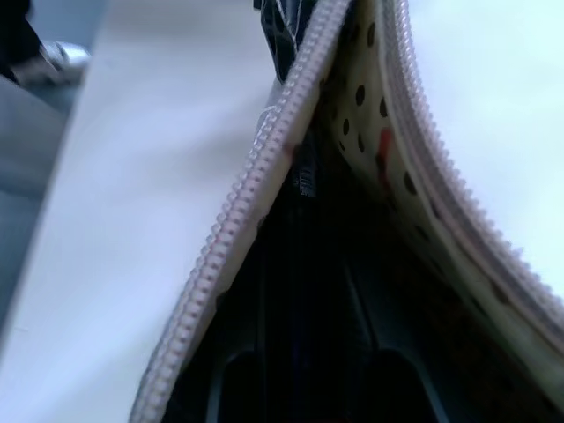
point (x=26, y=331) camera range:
13.9 centimetres
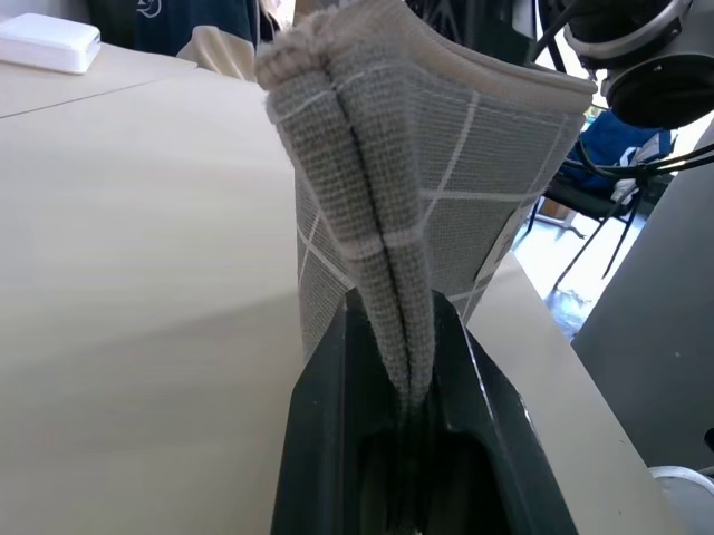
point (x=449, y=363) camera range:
6.3 centimetres
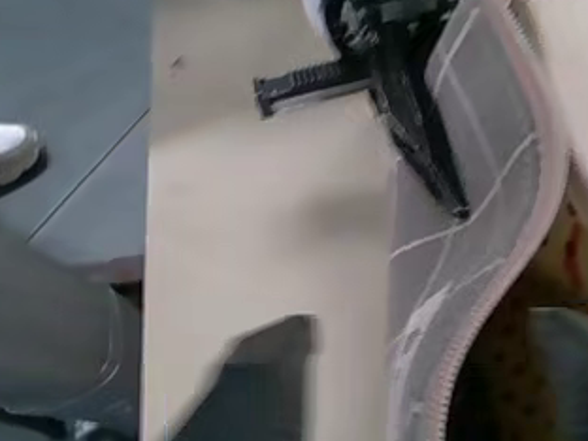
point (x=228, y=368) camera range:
8.0 centimetres
